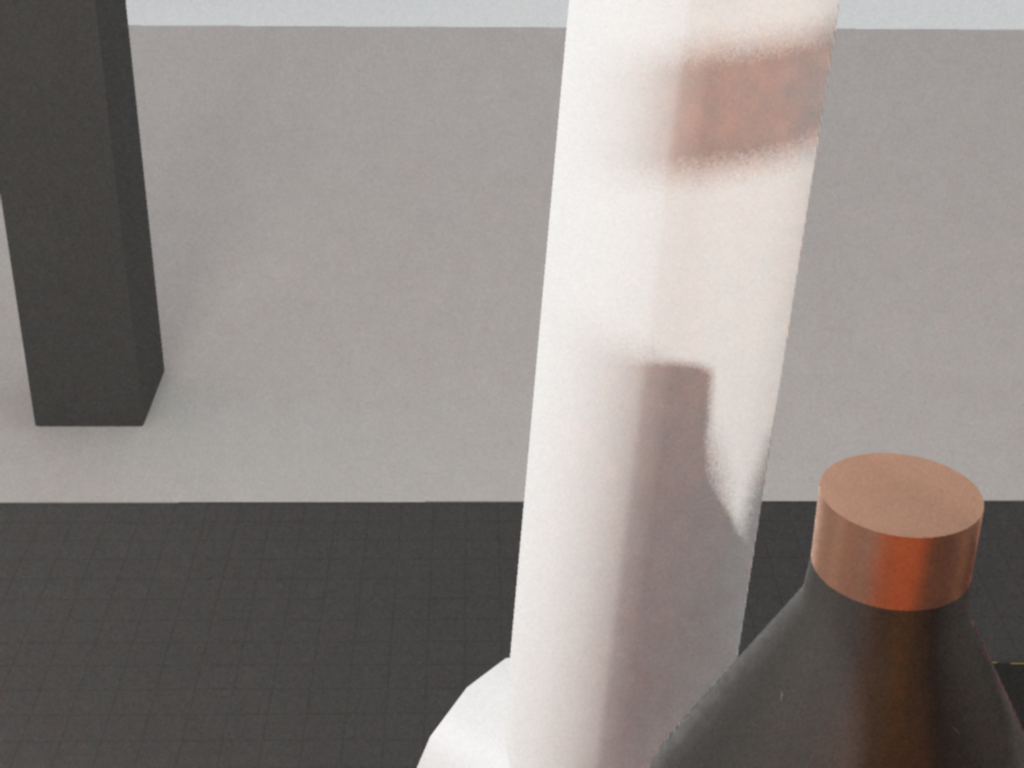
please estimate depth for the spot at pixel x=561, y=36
462.4 cm.
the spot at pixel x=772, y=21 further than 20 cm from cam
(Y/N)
Y.
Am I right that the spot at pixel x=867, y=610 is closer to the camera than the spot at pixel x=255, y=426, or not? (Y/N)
Y.
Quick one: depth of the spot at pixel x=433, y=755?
49.5 cm.
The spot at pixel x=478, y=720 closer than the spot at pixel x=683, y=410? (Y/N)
N.
